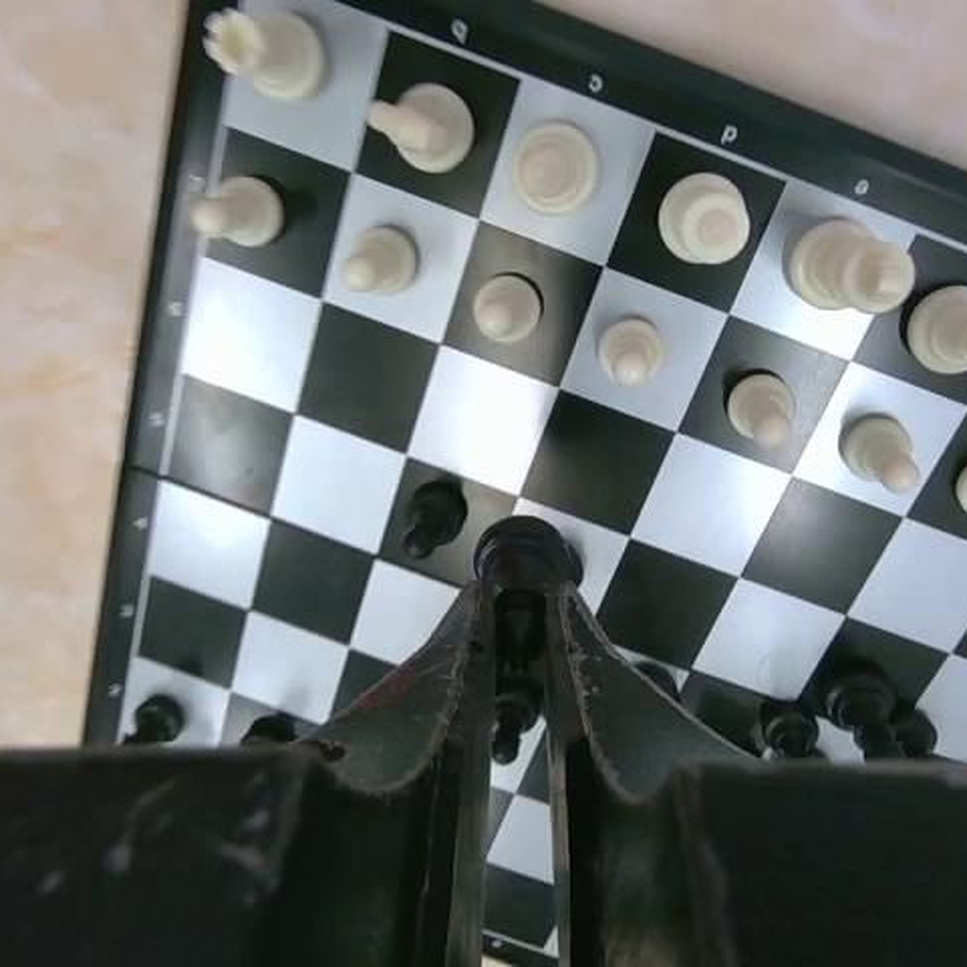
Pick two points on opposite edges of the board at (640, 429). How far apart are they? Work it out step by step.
True size ≈ 15.2 cm
Edge pixels: (636, 656), (648, 50)
Size in the image = sqrt((648 - 636)^2 + (656 - 50)^2) = 606 px
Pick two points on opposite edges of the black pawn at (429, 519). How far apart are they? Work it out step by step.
True size ≈ 1.5 cm
Edge pixels: (407, 519), (464, 519)
Size in the image = 464 - 407 = 57 px
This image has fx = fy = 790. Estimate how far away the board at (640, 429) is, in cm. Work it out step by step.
Distance = focal length * true size / size in the image = 790 * 15.2 / 606 = 19.8 cm
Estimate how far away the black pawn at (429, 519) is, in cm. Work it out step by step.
Distance = focal length * true size / size in the image = 790 * 1.5 / 57 = 20.8 cm
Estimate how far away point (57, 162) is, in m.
0.205
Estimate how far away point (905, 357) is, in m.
0.186
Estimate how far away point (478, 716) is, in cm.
8.7
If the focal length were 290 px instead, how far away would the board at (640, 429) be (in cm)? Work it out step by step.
Distance = focal length * true size / size in the image = 290 * 15.2 / 606 = 7.3 cm
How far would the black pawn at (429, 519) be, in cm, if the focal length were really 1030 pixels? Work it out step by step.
Distance = focal length * true size / size in the image = 1030 * 1.5 / 57 = 27.1 cm
